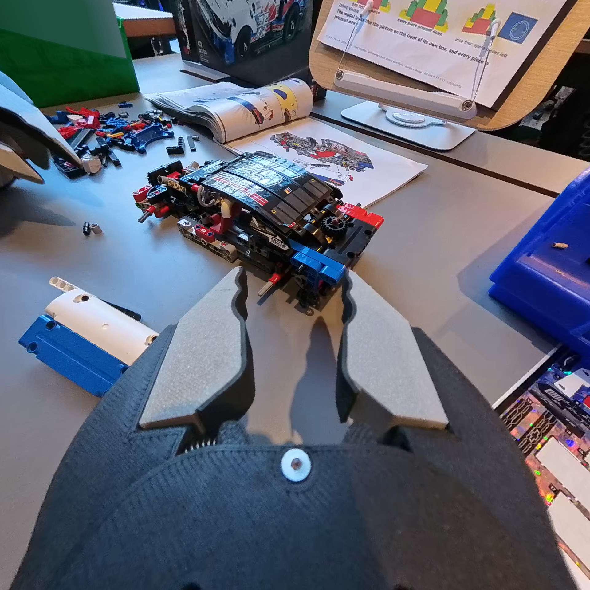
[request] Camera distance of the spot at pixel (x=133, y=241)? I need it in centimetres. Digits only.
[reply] 25.1
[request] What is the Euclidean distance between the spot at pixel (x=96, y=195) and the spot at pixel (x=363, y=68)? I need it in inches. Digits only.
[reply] 16.5
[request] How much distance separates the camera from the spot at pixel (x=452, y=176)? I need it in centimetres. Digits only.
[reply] 36.4
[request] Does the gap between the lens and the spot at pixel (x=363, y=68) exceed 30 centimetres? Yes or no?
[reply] yes
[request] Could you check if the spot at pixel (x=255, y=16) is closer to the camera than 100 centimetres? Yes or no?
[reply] yes
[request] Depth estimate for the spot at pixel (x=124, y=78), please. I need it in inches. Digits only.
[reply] 19.1
